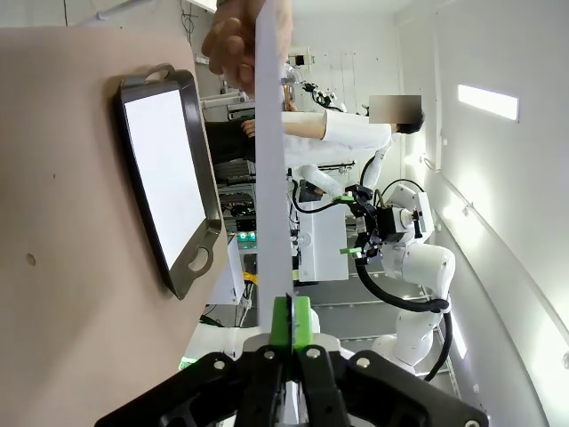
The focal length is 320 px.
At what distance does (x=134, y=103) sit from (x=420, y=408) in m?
0.515

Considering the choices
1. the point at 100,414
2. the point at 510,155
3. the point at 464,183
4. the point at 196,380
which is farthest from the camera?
the point at 464,183

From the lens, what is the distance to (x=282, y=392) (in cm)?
8.5

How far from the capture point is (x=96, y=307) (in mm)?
354

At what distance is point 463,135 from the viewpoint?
306.9 cm

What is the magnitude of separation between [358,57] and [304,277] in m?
3.880

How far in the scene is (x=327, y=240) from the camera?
2.371m

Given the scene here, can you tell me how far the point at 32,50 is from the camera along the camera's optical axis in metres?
0.236

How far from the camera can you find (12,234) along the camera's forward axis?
231mm

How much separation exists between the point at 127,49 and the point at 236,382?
517mm

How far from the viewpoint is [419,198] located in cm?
58.2

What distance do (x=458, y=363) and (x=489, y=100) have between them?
9.408 ft

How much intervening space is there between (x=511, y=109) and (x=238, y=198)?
7.959 feet

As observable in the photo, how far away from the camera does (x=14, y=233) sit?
0.772 ft

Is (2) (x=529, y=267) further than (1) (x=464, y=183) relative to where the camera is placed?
No

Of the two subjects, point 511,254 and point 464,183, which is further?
point 464,183

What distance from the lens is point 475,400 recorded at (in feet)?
8.332

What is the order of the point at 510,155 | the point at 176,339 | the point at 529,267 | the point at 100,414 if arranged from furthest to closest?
the point at 510,155 > the point at 529,267 > the point at 176,339 > the point at 100,414

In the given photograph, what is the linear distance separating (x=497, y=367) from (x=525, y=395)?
528 mm

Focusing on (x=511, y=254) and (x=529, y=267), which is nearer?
(x=529, y=267)

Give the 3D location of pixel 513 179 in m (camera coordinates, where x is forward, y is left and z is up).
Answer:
(2.202, -1.945, 0.314)

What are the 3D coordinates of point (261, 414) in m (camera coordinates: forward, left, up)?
(0.072, 0.005, -0.051)

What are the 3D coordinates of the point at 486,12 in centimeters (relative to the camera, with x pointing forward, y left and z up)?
(206.0, -185.9, 185.4)
